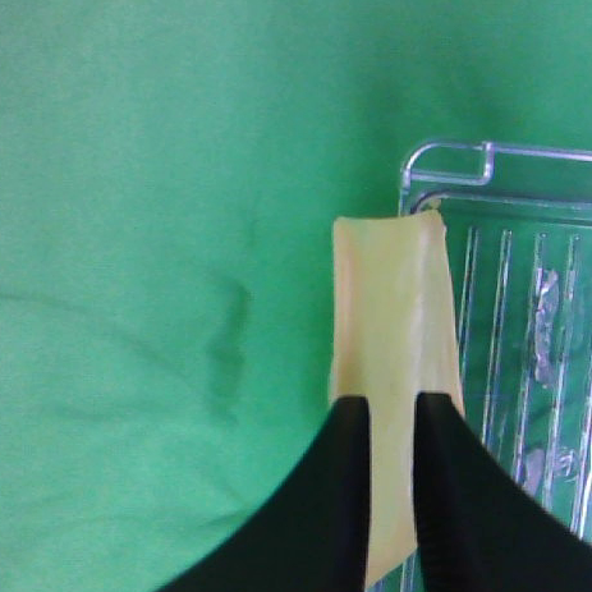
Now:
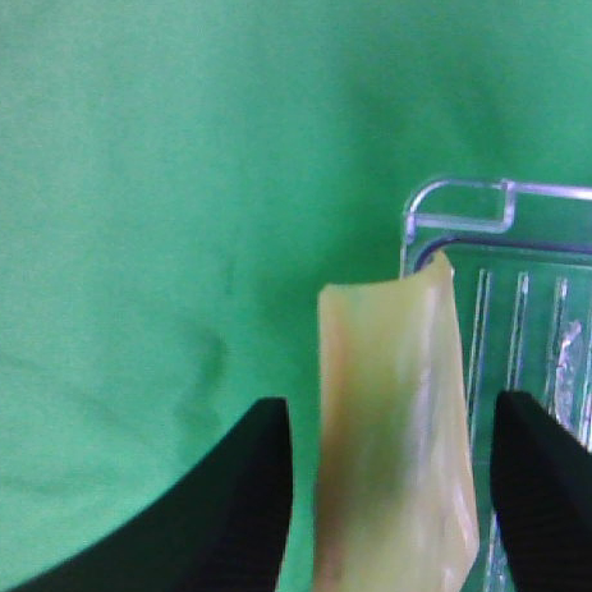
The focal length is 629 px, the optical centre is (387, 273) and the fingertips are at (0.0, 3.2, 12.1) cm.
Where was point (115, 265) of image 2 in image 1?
[154, 223]
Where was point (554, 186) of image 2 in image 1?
[529, 148]
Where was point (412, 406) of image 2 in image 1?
[408, 322]
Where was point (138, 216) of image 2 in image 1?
[174, 181]
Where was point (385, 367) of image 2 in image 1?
[387, 286]
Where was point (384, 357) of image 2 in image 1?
[386, 277]
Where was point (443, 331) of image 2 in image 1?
[434, 266]
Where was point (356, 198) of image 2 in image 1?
[360, 161]
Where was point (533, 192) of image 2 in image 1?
[510, 152]
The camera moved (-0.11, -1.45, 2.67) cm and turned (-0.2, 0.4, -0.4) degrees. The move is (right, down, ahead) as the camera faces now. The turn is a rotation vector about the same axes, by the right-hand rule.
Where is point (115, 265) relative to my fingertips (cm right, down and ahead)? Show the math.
Match in image 1: (154, 223)
Lens distortion: small
Without the rotation = (154, 223) rotated by (0.2, -0.4, 0.4) degrees = (149, 219)
Parallax in y = 219 - 265 = -46 px
Pixels from centre = 219 - 273 = -54 px
Depth = (focal length * move down - pixels from centre * move ahead) / parallax = (629 * (-1.45) - (-54) * 2.67) / (-46) = (-912.05 - (-144.18)) / (-46) = -767.87 / (-46) = 16.7 cm
Right of the camera = (x - centre x) * depth / focal length = (115 - 387) * 16.7 / 629 = -7.2 cm
Down from the camera = (y - centre y) * depth / focal length = (265 - 273) * 16.7 / 629 = -0.2 cm
Offset = (right, down, depth) - fingertips = (-7.2, -0.2, 16.7) - (0.0, 3.2, 12.1) = (-7.2, -3.4, 4.6) cm
Would closing now pinch that exact spot? no
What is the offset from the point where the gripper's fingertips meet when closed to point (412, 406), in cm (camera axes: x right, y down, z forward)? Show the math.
Match in image 1: (408, 322)
Lens distortion: small
Without the rotation = (408, 322) rotated by (0.2, -0.4, 0.4) degrees = (403, 320)
Parallax in y = 320 - 406 = -86 px
Pixels from centre = 320 - 273 = 47 px
Depth = (focal length * move down - pixels from centre * move ahead) / parallax = (629 * (-1.45) - 47 * 2.67) / (-86) = (-912.05 - 125.49) / (-86) = -1037.54 / (-86) = 12.1 cm
Right of the camera = (x - centre x) * depth / focal length = (412 - 387) * 12.1 / 629 = 0.5 cm
Down from the camera = (y - centre y) * depth / focal length = (406 - 273) * 12.1 / 629 = 2.6 cm
Offset = (right, down, depth) - fingertips = (0.5, 2.6, 12.1) - (0.0, 3.2, 12.1) = (0.5, -0.6, 0.0) cm
Would closing now pinch that exact spot? yes
